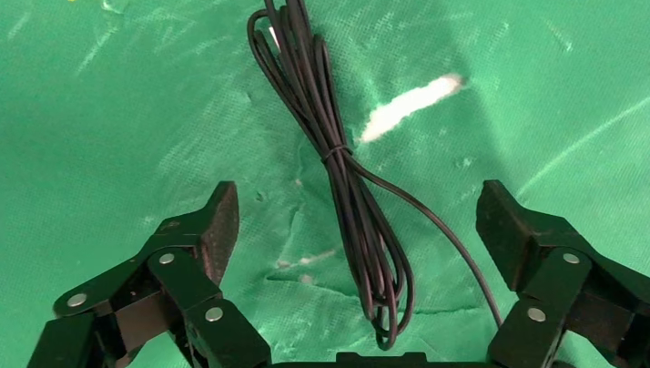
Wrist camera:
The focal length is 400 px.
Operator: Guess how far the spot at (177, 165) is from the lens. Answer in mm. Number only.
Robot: 167
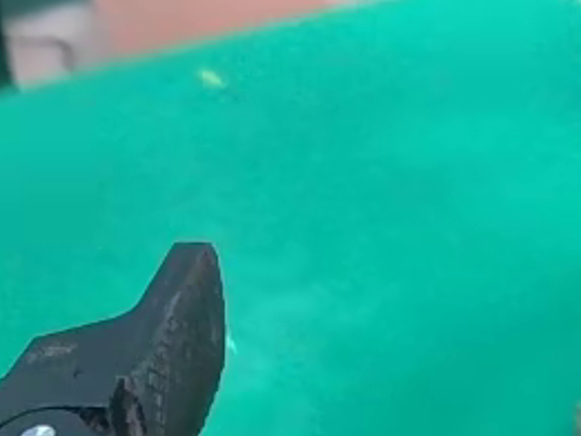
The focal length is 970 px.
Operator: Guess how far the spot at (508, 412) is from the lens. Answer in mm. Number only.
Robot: 485
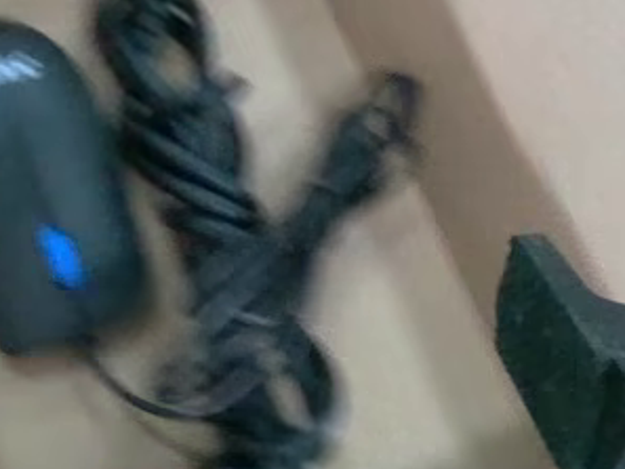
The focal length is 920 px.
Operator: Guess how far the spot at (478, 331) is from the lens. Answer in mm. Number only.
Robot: 351
